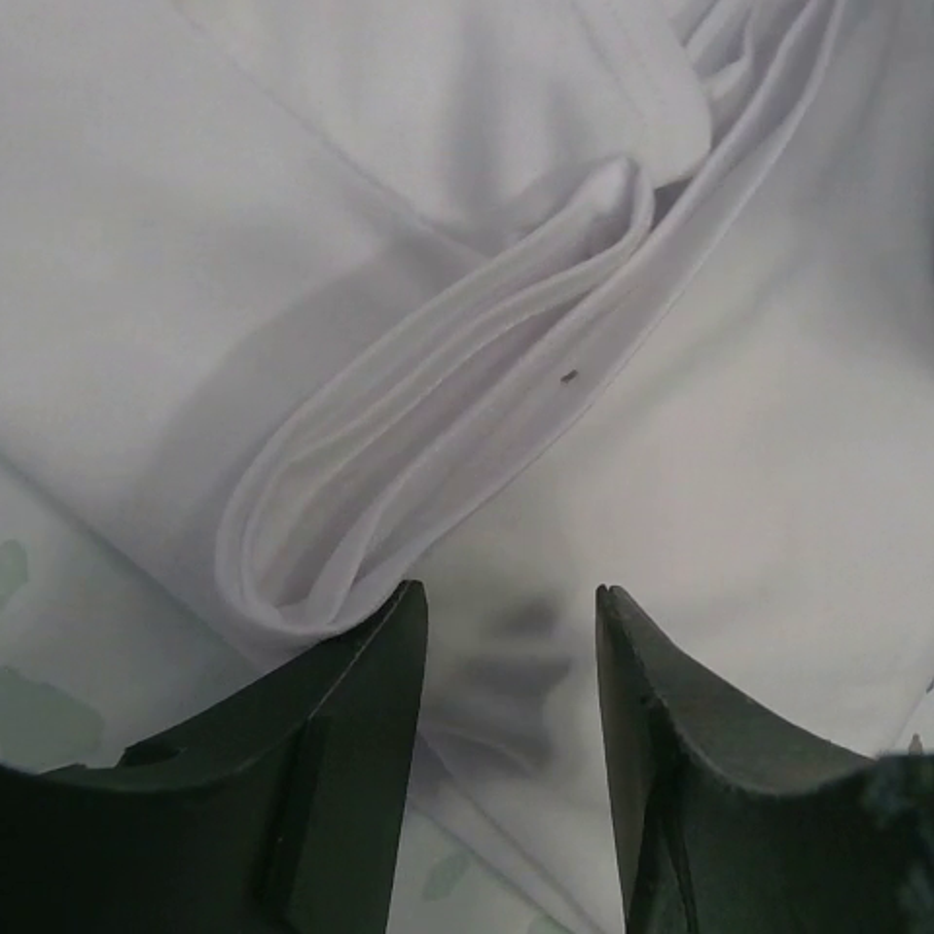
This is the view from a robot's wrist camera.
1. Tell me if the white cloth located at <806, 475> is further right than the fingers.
Yes
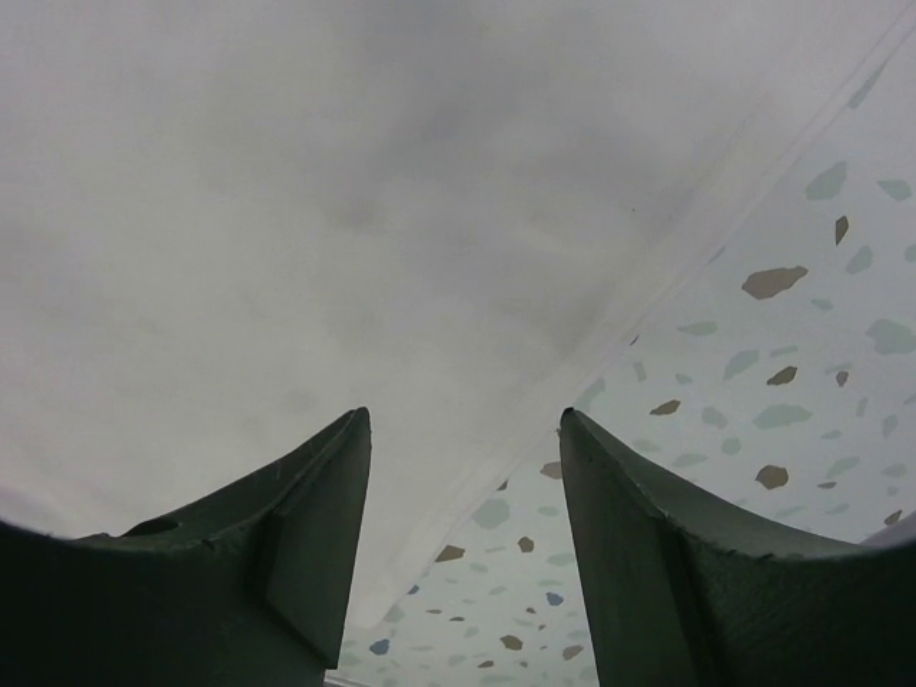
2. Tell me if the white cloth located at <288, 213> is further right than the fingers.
No
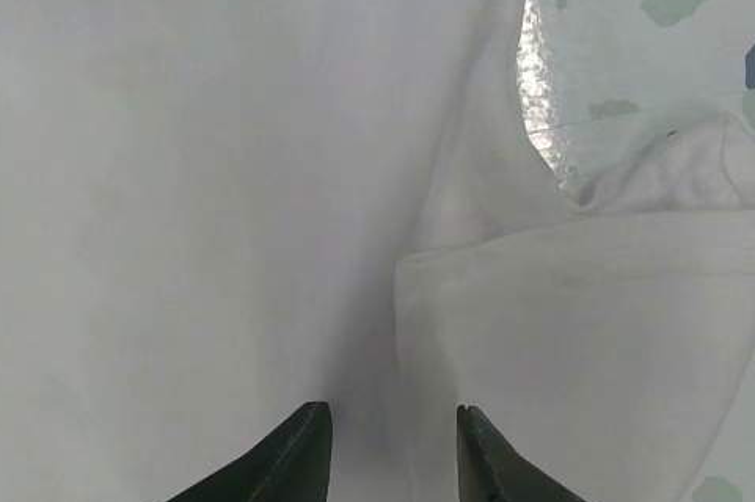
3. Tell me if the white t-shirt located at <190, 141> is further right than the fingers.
No
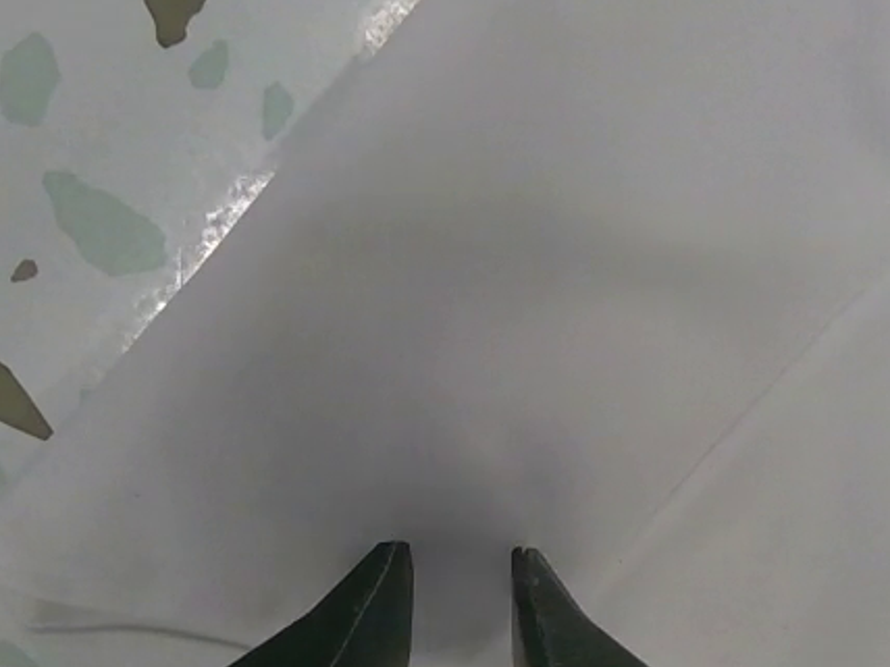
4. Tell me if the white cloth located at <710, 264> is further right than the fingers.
Yes
